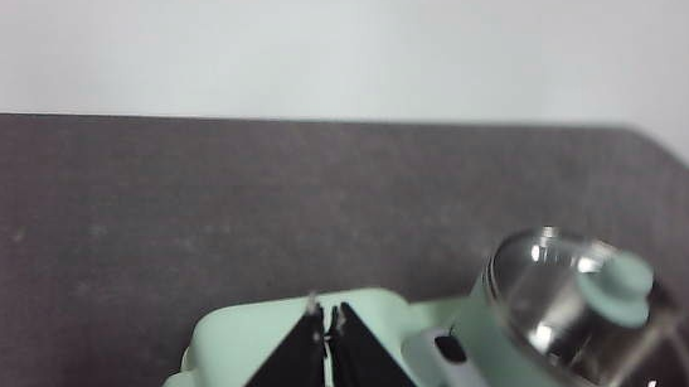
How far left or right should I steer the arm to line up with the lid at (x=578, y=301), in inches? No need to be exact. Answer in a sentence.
The off-center distance of the lid at (x=578, y=301) from the gripper centerline is 7 inches to the right.

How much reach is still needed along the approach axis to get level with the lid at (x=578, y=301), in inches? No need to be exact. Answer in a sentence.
The gripper's remaining advance to be level with the lid at (x=578, y=301) is 10 inches.

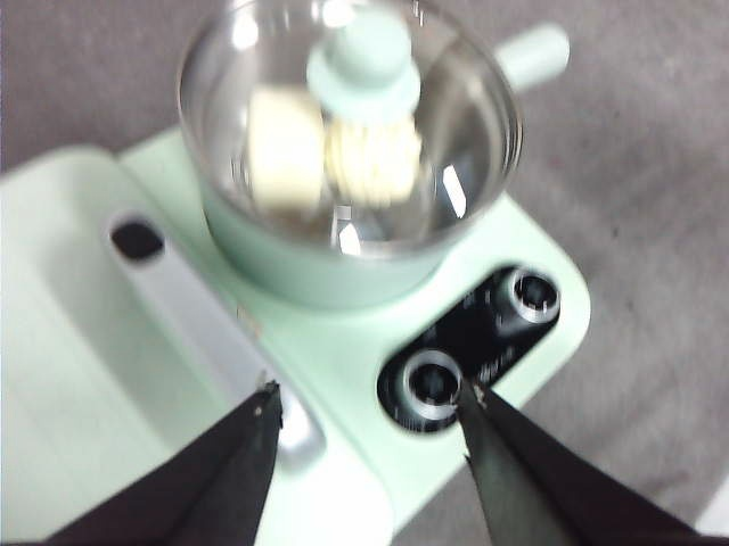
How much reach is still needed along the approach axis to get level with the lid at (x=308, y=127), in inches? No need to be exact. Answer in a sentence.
The gripper's remaining advance to be level with the lid at (x=308, y=127) is 6 inches.

